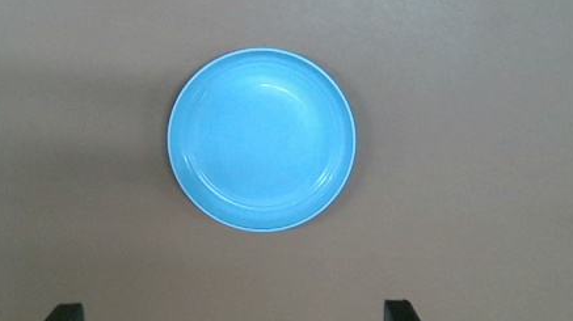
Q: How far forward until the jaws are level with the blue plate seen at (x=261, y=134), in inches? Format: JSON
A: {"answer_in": 15.3}
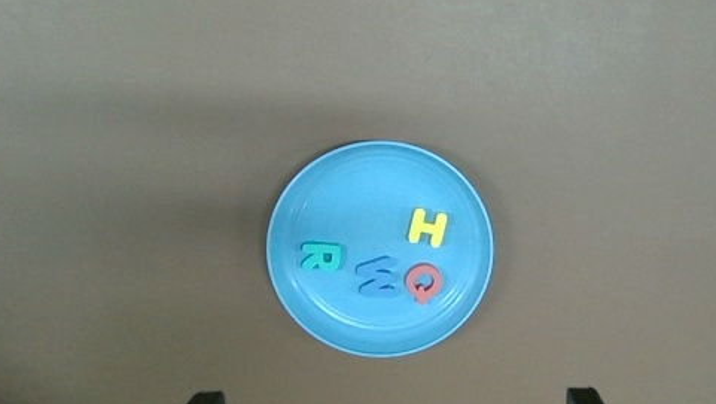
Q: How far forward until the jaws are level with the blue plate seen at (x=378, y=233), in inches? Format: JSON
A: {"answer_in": 14.0}
